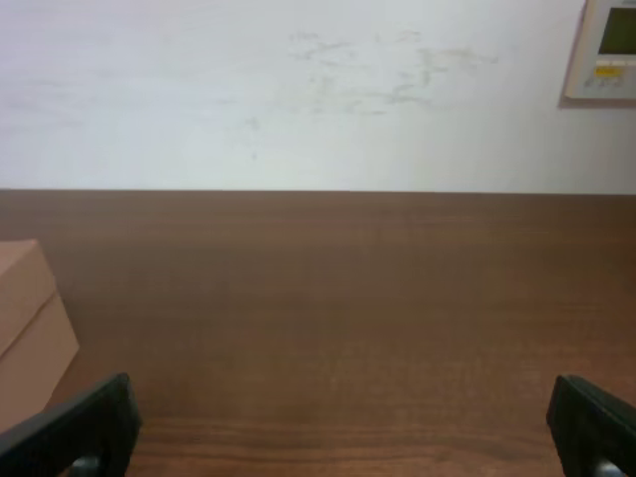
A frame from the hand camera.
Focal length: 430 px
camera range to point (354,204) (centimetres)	58.8
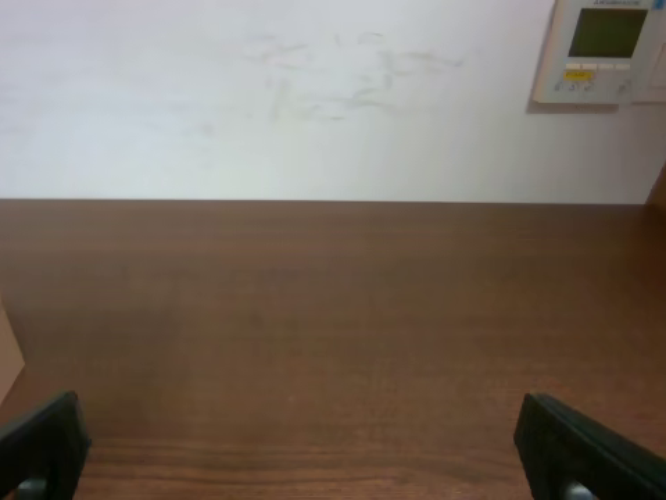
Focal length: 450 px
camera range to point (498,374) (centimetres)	35.3
